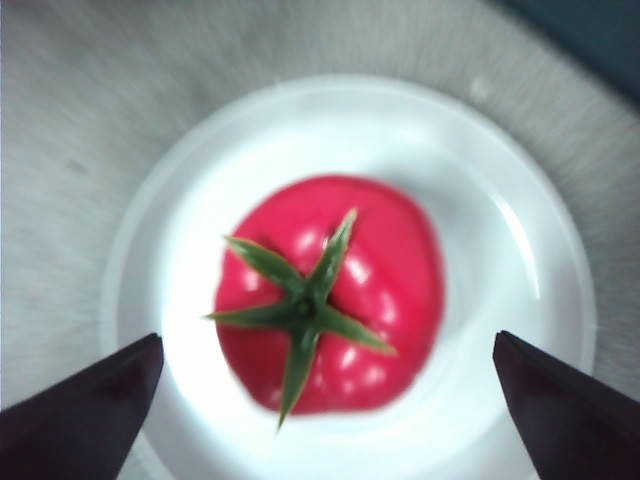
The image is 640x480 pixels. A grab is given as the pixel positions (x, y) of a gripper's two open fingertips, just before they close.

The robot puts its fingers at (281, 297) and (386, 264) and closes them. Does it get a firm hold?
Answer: No

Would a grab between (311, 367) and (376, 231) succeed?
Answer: No

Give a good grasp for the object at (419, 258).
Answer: [[310, 166], [360, 427]]

